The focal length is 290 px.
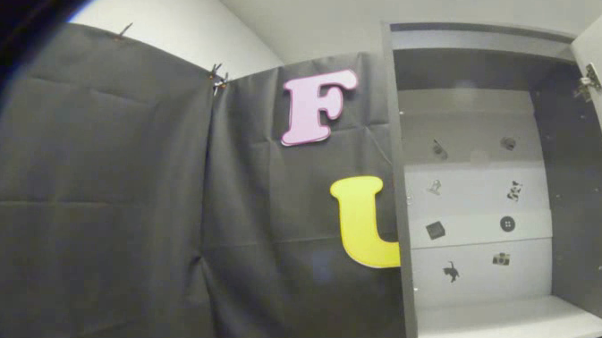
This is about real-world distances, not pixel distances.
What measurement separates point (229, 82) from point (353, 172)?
0.801 m

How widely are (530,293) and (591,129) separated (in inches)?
18.37

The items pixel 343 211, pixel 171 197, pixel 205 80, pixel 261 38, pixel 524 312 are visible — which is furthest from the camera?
pixel 261 38

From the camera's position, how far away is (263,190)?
0.965 m

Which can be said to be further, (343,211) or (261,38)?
(261,38)

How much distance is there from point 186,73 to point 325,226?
3.203 feet

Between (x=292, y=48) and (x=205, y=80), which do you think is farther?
(x=292, y=48)

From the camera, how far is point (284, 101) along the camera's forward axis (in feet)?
3.600

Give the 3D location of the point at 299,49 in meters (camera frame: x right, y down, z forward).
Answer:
(-0.118, -1.353, 2.655)

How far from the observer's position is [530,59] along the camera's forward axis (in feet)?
1.254

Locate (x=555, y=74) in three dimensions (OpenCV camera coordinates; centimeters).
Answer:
(49.5, -28.2, 40.8)

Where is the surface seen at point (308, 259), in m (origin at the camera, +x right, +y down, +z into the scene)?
(0.014, 0.306, 0.825)

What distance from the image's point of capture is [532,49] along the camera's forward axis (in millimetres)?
357

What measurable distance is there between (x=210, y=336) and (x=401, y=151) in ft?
3.032

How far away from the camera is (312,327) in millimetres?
768

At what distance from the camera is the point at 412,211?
608 millimetres

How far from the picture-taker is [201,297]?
86.3 centimetres

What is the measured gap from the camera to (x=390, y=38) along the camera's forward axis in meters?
0.436

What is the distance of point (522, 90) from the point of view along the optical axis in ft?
1.873

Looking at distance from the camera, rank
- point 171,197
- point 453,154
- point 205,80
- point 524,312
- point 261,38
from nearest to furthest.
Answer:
point 524,312 < point 453,154 < point 171,197 < point 205,80 < point 261,38

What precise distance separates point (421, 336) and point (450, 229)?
0.956 ft

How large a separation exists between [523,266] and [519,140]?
36.0 centimetres

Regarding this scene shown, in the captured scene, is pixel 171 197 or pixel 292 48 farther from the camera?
pixel 292 48
